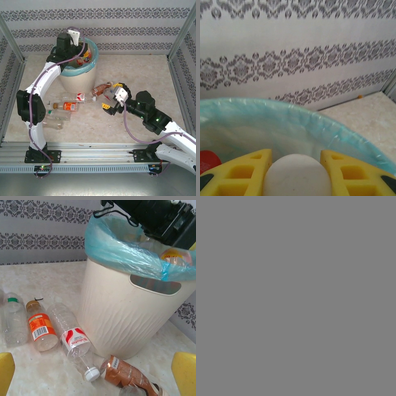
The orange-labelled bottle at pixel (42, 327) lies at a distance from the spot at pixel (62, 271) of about 0.388 m.
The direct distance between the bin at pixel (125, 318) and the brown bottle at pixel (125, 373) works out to 0.127 m.
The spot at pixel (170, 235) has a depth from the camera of 0.286 m.
